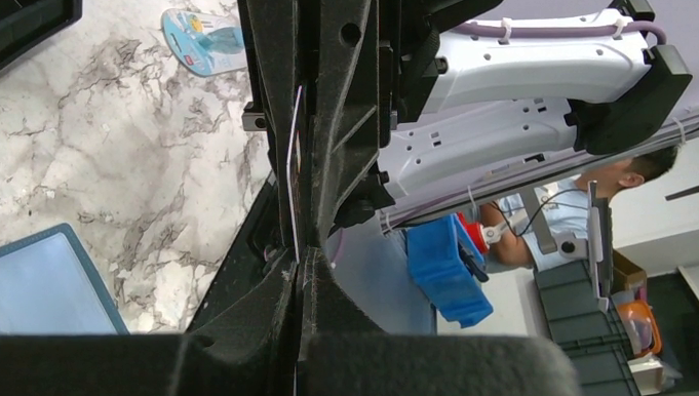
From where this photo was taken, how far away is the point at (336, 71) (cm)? 17.0 cm
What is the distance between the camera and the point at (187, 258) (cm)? 39.2 cm
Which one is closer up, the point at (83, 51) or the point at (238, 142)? the point at (83, 51)
